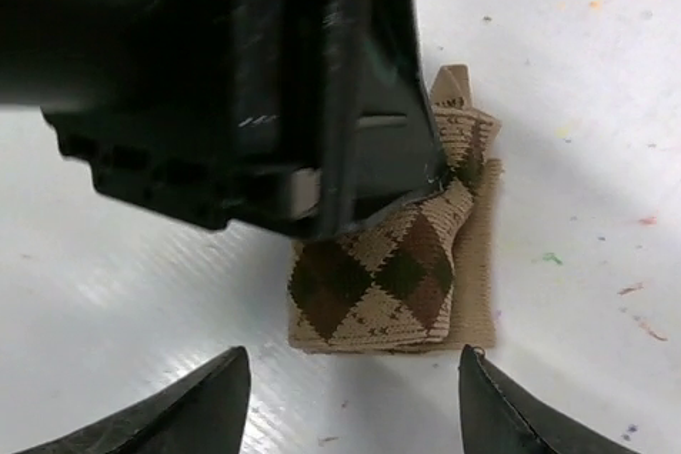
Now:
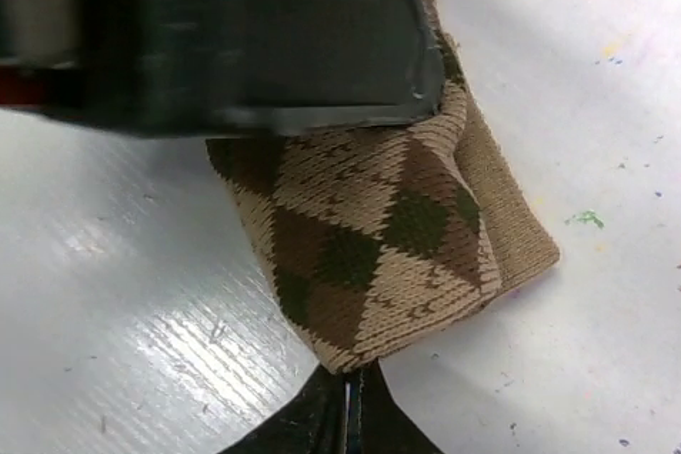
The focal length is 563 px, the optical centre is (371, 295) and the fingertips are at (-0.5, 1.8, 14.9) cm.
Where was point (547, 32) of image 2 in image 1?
[518, 120]
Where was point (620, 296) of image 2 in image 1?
[575, 317]
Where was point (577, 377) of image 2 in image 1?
[543, 381]
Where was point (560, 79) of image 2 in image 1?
[528, 154]
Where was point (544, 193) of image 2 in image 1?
[517, 240]
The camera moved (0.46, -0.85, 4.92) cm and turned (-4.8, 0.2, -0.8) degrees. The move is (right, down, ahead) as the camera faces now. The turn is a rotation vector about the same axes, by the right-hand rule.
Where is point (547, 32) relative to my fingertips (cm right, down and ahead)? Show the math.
Match in image 1: (518, 120)
Lens distortion: small
Corrected for the turn = (518, 120) rotated by (4.8, -0.2, 0.8) degrees = (523, 69)
Disparity in y = 69 - 32 = 37 px
Pixels from centre = 69 - 295 = -226 px
Depth = (focal length · move down - pixels from centre · move ahead) / disparity = (563 · (-0.85) - (-226) · 4.92) / 37 = (-478.55 - (-1111.92)) / 37 = 633.37 / 37 = 17.1 cm
Right of the camera = (x - centre x) · depth / focal length = (547 - 371) · 17.1 / 563 = 5.3 cm
Down from the camera = (y - centre y) · depth / focal length = (32 - 295) · 17.1 / 563 = -8.0 cm
From the fingertips = (right, down, depth) - fingertips = (5.3, -8.0, 17.1) - (-0.5, 1.8, 14.9) = (5.8, -9.8, 2.2) cm
Between the fingers? no
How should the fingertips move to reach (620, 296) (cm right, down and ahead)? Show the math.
Match in image 1: (575, 317)
Lens distortion: small
Corrected for the turn = (575, 317) rotated by (4.8, -0.2, 0.8) degrees = (573, 273)
Disparity in x = 573 - 620 = -47 px
Pixels from centre = 573 - 371 = 202 px
Depth = (focal length · move right - pixels from centre · move ahead) / disparity = (563 · 0.46 - 202 · 4.92) / (-47) = (258.98 - 993.84) / (-47) = -734.86 / (-47) = 15.6 cm
Right of the camera = (x - centre x) · depth / focal length = (620 - 371) · 15.6 / 563 = 6.9 cm
Down from the camera = (y - centre y) · depth / focal length = (296 - 295) · 15.6 / 563 = 0.0 cm
From the fingertips = (right, down, depth) - fingertips = (6.9, 0.0, 15.6) - (-0.5, 1.8, 14.9) = (7.4, -1.8, 0.7) cm
Between the fingers? no
